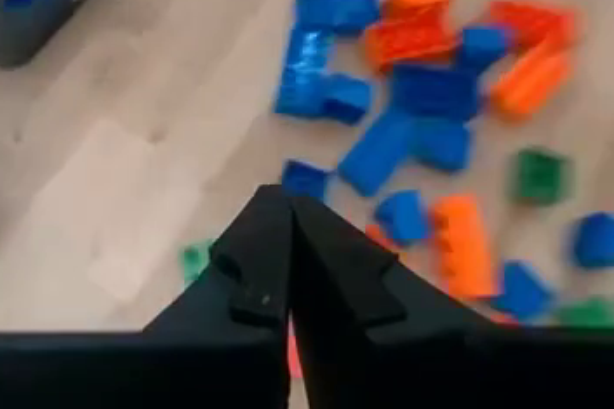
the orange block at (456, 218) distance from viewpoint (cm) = 36.4
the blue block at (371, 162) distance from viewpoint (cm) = 38.8
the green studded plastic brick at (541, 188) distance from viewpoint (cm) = 39.4
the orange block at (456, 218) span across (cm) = 3.0
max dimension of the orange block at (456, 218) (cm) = 6.5
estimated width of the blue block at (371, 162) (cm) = 3.2
